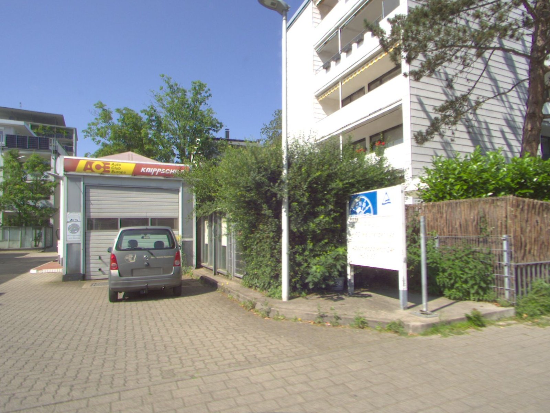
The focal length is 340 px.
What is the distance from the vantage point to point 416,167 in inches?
492

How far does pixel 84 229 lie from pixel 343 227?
8626 millimetres

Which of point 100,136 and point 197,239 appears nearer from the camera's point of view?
point 197,239

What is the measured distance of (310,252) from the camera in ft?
21.4

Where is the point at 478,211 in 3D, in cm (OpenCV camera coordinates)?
(362, 8, 600)

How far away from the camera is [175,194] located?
12326 millimetres

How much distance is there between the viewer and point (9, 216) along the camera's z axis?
107 ft

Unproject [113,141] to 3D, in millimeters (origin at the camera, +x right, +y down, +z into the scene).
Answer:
(-19100, -7358, 40187)

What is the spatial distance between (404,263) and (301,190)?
220 cm

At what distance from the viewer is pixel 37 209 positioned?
95.7 feet

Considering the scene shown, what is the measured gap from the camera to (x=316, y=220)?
632 cm

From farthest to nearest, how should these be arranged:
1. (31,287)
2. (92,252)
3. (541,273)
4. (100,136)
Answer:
(100,136)
(92,252)
(31,287)
(541,273)

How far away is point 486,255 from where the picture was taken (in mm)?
5578

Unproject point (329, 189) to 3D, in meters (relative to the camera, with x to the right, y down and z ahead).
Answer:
(1.02, -0.31, 6.35)

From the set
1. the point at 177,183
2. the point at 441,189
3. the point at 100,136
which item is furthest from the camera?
the point at 100,136

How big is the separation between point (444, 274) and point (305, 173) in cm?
307

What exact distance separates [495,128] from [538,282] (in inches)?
435

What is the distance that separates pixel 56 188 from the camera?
1323 inches

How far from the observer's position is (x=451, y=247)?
637 centimetres

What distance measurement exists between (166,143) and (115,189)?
2498 centimetres

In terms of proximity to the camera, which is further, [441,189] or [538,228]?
[441,189]

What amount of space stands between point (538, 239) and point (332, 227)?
11.4ft

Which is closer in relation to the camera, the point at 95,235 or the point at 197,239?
the point at 95,235
